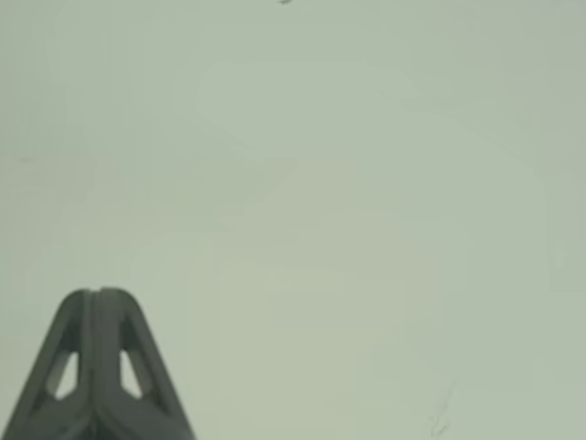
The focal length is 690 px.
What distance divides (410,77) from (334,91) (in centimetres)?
5.7

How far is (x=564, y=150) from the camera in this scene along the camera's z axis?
2.019 ft

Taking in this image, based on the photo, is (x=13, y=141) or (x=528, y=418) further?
(x=528, y=418)

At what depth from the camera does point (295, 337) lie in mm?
661

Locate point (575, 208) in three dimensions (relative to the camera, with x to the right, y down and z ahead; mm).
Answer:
(222, -8, 642)

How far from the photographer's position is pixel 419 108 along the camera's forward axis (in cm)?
57.9

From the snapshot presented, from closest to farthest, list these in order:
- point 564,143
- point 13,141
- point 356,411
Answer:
point 13,141
point 564,143
point 356,411

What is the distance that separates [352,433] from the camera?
0.721m

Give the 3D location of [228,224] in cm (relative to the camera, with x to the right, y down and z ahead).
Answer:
(-5.6, 0.4, 59.7)

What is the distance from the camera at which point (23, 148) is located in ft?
1.752

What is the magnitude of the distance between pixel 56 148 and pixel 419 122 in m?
0.289

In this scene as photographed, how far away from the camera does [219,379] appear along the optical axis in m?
0.673

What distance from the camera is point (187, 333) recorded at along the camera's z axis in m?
0.642

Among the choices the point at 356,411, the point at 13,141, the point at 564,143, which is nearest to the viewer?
the point at 13,141

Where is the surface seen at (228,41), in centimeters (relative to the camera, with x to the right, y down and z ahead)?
(-4.9, -13.5, 52.7)

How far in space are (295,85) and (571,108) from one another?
211 mm

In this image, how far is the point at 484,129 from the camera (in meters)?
0.595

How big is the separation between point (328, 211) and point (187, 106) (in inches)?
5.94

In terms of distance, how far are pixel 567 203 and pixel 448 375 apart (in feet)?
0.621

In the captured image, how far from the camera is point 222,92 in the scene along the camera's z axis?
54.4 centimetres

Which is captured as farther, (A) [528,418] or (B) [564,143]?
(A) [528,418]

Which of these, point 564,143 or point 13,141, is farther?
point 564,143

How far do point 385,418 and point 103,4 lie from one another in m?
0.476
